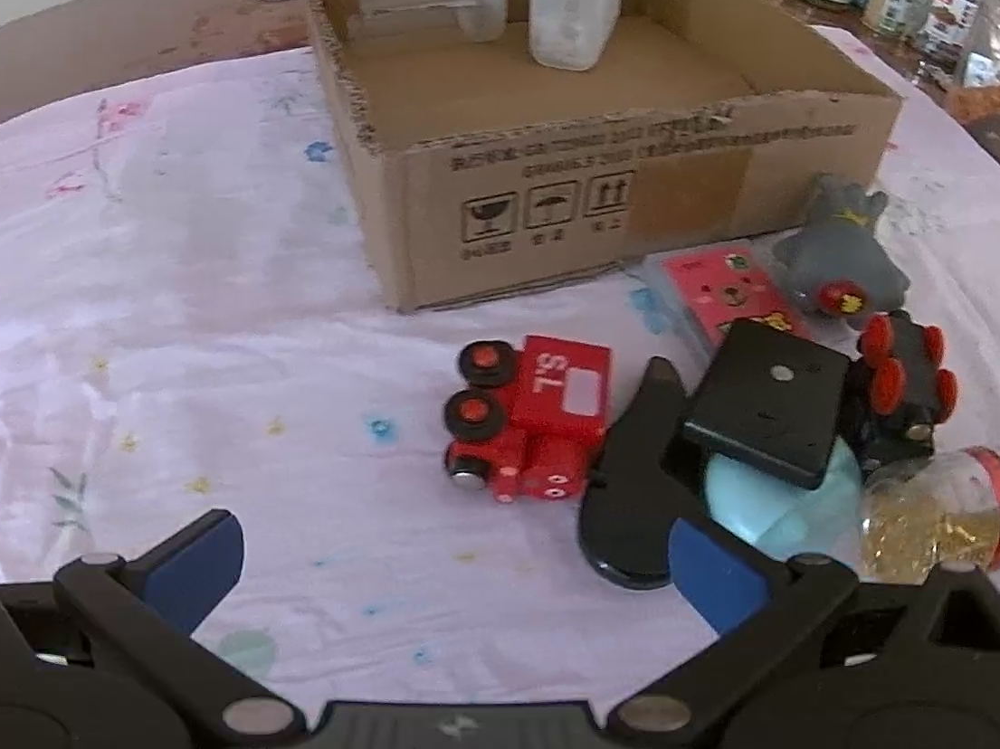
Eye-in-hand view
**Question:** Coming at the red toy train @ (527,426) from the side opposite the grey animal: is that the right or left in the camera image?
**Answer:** left

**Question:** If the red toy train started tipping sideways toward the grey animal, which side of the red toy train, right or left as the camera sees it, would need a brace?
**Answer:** right

